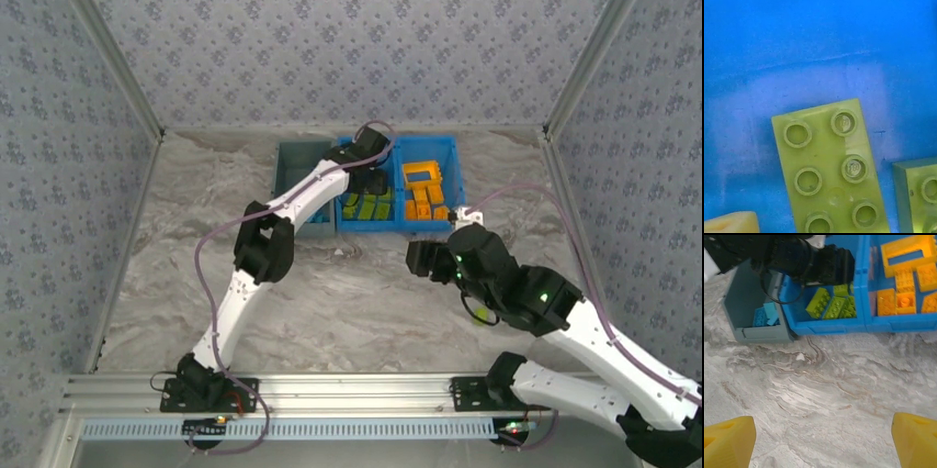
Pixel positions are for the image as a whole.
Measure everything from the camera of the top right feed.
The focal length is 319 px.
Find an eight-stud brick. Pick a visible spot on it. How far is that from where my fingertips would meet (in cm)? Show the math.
Where the fingertips would meet: at (847, 229), depth: about 9.3 cm
Eight-stud brick: at (833, 193), depth: about 10.9 cm
Forward = object depth - fingertip depth = 10.9 - 9.3 = 1.6 cm
Right of the fingertips: about -0.4 cm
Down from the fingertips: about -0.6 cm
Total distance = sqrt(forward^2 + right^2 + down^2) = sqrt(1.6^2 + (-0.4)^2 + (-0.6)^2) = 1.8 cm
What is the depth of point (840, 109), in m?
0.11
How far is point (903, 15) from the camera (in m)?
0.13
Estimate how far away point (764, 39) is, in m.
0.13
